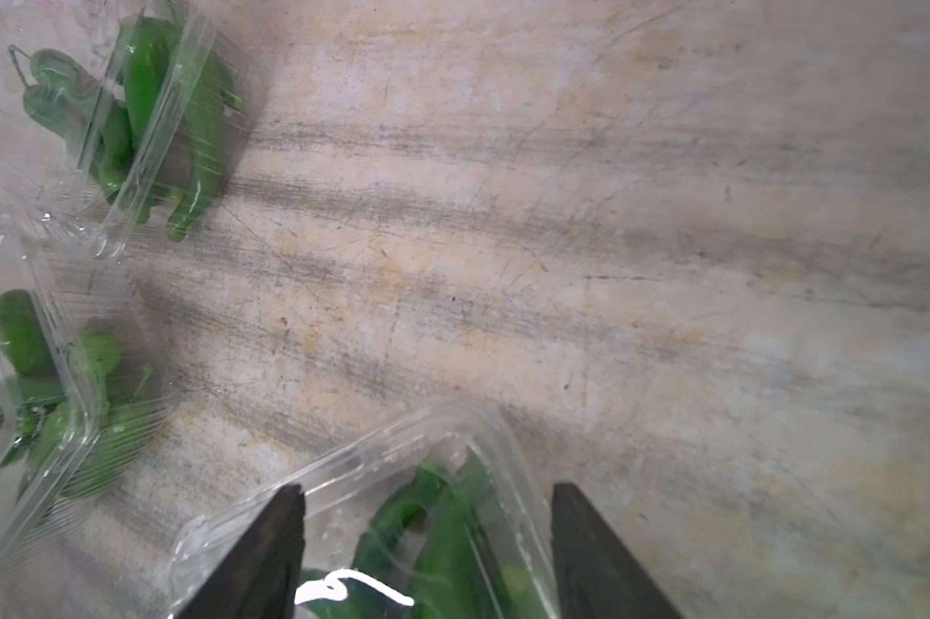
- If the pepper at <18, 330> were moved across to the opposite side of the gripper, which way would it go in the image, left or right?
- right
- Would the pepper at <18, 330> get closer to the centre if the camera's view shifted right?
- no
